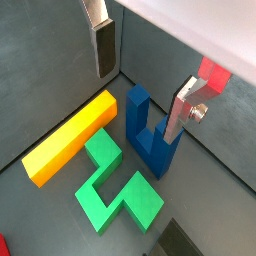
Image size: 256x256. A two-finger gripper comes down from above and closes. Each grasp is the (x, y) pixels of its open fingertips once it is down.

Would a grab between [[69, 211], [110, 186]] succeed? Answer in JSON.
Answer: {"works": true}

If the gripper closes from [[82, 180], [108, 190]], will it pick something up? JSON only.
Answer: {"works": true}

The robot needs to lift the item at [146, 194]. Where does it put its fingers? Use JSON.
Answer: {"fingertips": [[82, 223], [105, 196]]}

